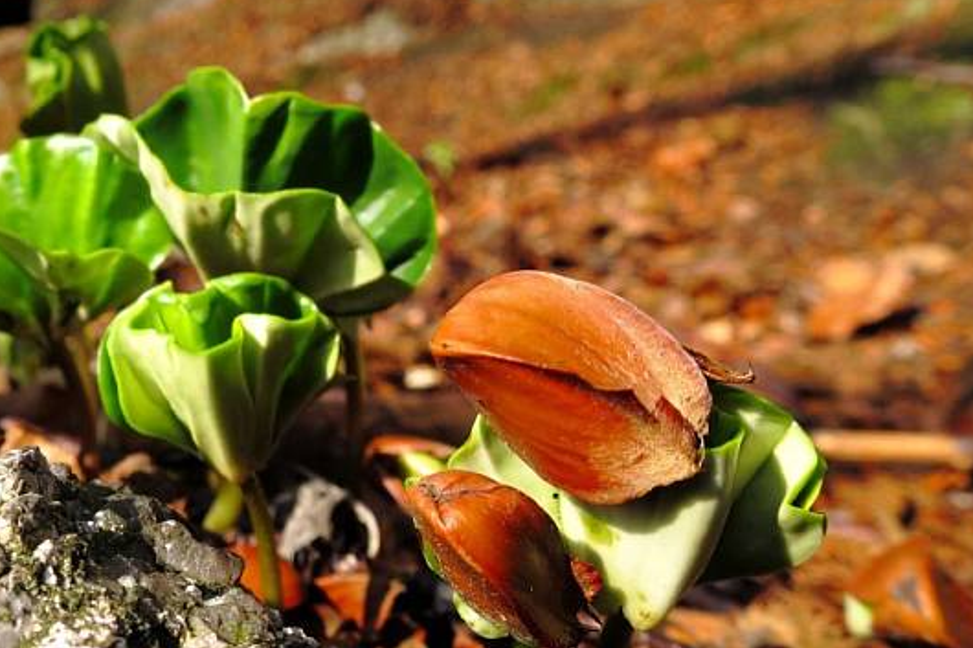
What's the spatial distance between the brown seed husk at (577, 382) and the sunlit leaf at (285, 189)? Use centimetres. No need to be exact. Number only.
4
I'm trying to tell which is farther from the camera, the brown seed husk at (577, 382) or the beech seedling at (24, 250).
beech seedling
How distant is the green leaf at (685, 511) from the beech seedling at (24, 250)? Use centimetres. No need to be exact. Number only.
5
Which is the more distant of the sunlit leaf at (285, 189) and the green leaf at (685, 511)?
sunlit leaf
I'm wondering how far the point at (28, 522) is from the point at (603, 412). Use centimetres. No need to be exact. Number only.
3
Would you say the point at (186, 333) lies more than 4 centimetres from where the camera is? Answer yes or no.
Yes.
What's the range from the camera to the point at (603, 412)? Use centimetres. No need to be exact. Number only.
8
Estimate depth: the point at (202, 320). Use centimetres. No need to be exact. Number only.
10
